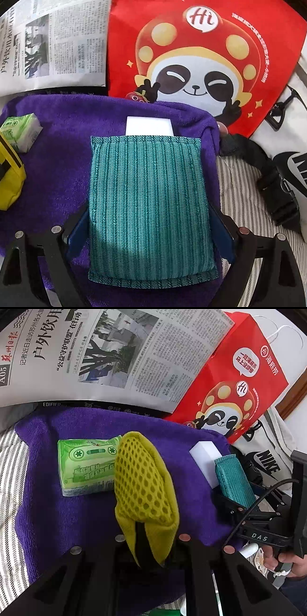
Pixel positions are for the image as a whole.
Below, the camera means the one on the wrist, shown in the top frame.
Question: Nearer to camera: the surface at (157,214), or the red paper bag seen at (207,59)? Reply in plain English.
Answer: The surface at (157,214), it seems.

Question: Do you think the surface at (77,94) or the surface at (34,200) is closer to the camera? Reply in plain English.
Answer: The surface at (34,200) is the nearer one.

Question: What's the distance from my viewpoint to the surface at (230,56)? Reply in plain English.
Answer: That's 11.5 cm.

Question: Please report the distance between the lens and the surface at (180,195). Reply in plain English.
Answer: I'd estimate 9.5 cm.

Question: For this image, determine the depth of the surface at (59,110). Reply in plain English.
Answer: Somewhere near 17.3 cm.

